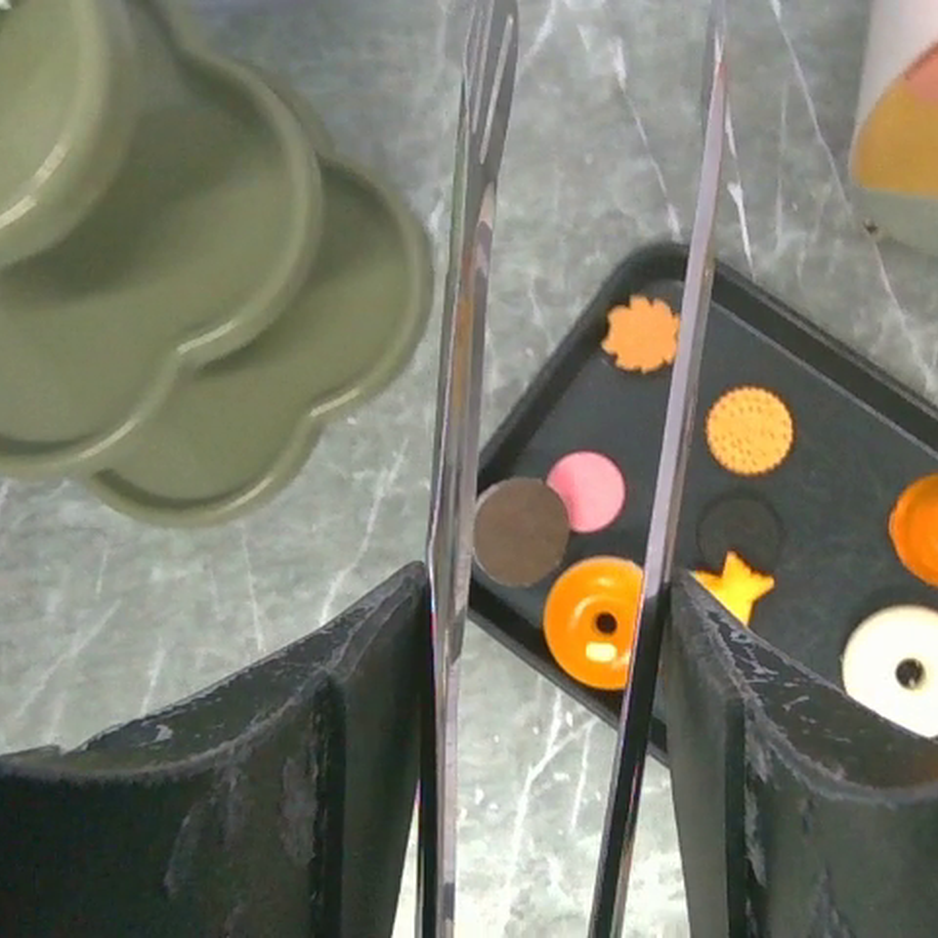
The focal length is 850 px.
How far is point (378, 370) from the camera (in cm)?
48.7
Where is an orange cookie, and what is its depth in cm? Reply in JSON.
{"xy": [749, 421], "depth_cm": 47.0}
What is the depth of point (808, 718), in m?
0.08
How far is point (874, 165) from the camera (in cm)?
37.2
